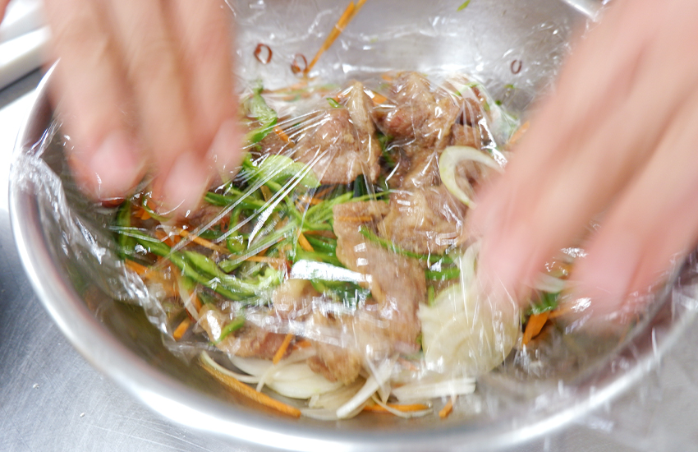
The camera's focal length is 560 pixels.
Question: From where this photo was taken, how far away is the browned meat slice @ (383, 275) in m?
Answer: about 0.223m

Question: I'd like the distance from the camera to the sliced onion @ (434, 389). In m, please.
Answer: about 0.222m

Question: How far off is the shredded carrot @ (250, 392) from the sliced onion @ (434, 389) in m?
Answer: about 0.073m

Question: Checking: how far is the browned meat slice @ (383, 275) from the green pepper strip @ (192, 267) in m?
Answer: about 0.080m

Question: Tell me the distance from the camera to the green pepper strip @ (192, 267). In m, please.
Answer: about 0.231m

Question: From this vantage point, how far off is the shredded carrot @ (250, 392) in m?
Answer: about 0.221m

